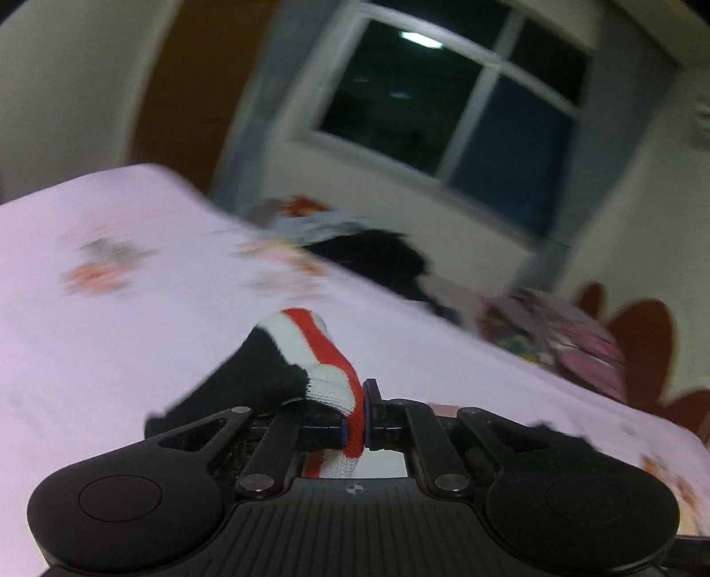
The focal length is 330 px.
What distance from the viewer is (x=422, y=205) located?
5.855 ft

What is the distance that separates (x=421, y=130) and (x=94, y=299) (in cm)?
185.3

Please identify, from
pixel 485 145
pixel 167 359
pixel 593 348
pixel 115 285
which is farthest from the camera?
pixel 485 145

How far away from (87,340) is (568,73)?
243.8 centimetres

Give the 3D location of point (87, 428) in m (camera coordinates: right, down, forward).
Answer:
(-0.162, 0.073, 0.141)

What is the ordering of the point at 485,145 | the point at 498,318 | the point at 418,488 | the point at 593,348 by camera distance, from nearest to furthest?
the point at 418,488 → the point at 593,348 → the point at 498,318 → the point at 485,145

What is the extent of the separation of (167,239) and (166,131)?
1.931 meters

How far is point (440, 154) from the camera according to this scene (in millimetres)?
1714

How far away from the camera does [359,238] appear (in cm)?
122.4

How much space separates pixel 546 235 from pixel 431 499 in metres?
2.129

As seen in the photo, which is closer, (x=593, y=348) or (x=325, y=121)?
(x=593, y=348)

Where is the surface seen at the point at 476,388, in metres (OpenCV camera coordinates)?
(0.152, 0.102, 0.391)

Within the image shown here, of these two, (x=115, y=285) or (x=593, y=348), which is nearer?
(x=115, y=285)

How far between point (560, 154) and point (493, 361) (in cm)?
184.2

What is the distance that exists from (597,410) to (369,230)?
1.037 meters

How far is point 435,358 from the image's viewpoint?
412 millimetres

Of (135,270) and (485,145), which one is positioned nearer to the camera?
(135,270)

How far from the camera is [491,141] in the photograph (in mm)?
1643

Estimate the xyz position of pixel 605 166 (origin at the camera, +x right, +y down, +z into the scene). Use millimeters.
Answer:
(1502, -847, 1445)

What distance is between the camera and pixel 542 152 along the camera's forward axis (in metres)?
1.615

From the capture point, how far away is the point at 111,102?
1464mm

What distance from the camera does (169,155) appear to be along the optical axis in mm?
1720

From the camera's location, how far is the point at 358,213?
180.5 centimetres
